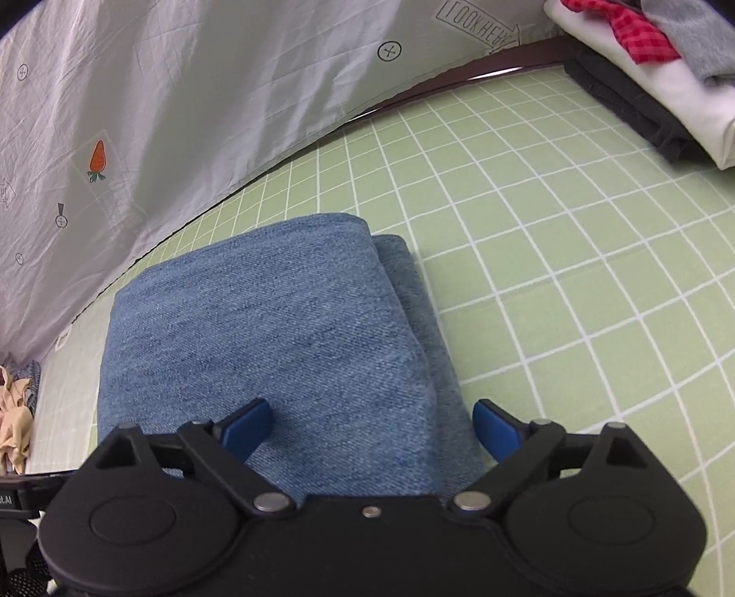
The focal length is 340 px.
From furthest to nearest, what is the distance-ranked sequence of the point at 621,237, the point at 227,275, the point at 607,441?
the point at 621,237 → the point at 227,275 → the point at 607,441

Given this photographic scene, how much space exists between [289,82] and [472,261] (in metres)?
0.319

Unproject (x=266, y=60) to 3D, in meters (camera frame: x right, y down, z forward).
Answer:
(-0.128, -0.305, 0.303)

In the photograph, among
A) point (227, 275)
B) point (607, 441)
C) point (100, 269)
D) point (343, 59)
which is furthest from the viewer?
point (100, 269)

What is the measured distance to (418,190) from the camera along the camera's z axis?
0.272 metres

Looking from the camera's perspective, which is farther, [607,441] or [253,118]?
[253,118]

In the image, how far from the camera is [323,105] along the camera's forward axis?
13.88 inches

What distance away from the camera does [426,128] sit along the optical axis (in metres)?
0.328

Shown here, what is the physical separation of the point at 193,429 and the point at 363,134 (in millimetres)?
391

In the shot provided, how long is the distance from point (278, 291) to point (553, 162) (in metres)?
0.240

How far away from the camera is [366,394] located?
11.5 cm

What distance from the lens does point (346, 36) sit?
28.5cm

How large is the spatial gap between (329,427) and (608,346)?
0.146 metres

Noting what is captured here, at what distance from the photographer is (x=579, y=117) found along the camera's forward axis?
255mm

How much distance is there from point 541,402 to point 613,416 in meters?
0.039

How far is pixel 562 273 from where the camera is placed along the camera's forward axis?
183 mm

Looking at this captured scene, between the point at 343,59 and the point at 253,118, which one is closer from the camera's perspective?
the point at 343,59

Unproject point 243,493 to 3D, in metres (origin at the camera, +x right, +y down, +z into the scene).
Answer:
(-0.025, 0.033, 0.054)

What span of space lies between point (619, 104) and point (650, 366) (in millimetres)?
272

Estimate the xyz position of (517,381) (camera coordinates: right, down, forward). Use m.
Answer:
(0.073, 0.033, 0.162)

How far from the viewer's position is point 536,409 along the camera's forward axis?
151 millimetres

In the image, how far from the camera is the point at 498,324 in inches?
7.20

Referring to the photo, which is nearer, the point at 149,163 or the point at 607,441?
the point at 607,441
